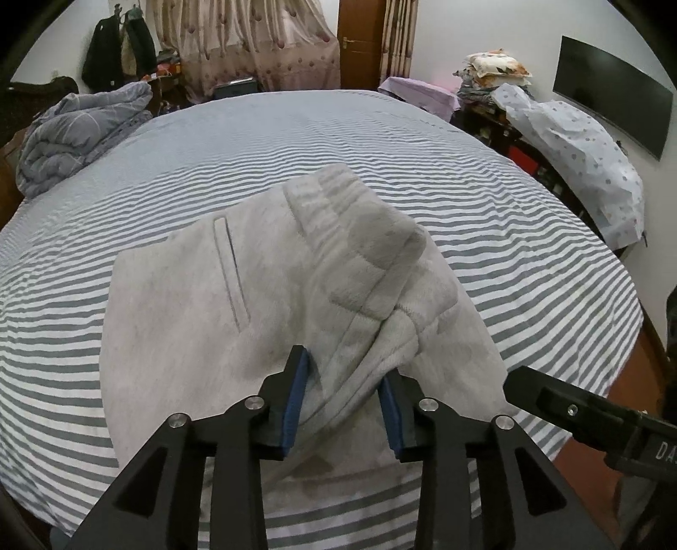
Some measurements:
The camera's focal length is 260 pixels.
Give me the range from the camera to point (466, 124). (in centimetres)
Depth: 150.4cm.
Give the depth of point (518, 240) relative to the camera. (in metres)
The depth is 0.291m.
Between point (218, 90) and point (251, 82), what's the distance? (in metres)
About 0.388m apart.
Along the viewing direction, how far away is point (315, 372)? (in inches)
4.3in.
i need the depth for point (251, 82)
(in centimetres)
Close to 211.9cm.
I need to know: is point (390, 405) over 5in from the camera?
No.
